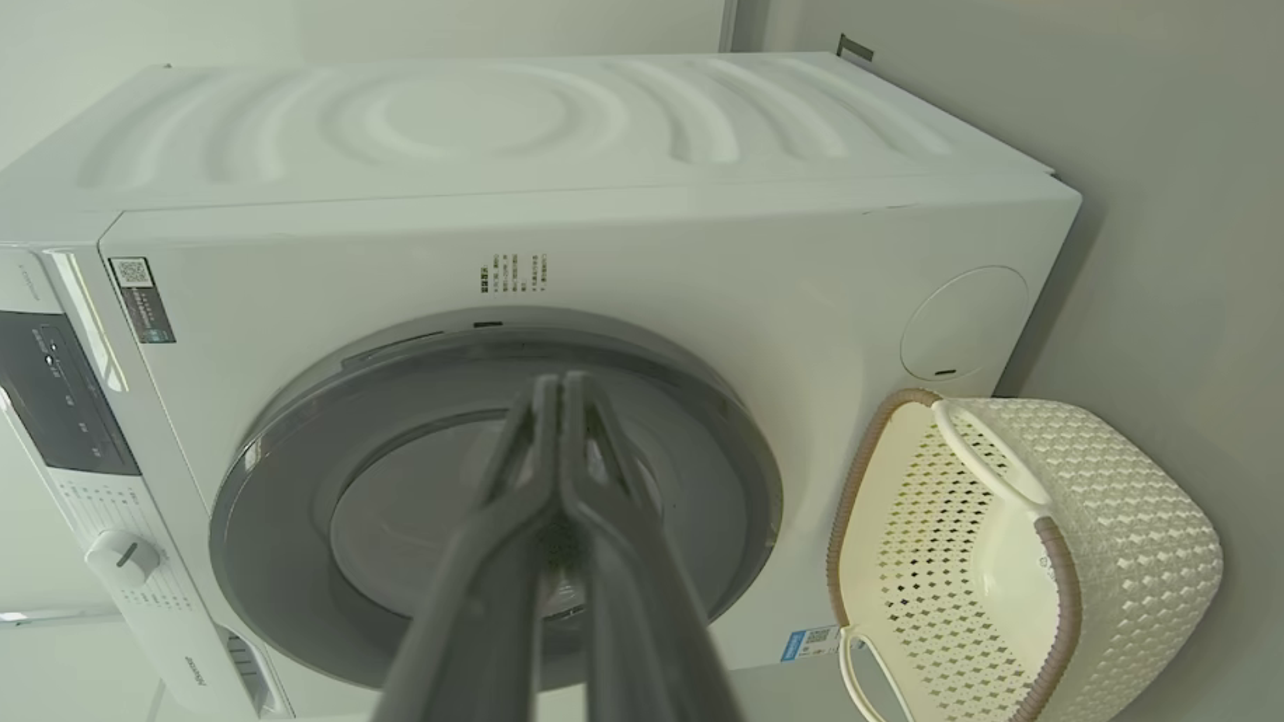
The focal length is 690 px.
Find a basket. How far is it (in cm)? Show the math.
Position in the image: (1022, 560)
Endpoints: (855, 704), (1122, 437)
Apparent size = √((1122 - 855)² + (704 - 437)²) = 378 px
Real size ≈ 30.4 cm
Distance = focal length · real size / apparent size = 690 · 30.4 / 378 = 55.5 cm
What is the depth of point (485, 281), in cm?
44.7
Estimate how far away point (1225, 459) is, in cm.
42.0
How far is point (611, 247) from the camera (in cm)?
44.6
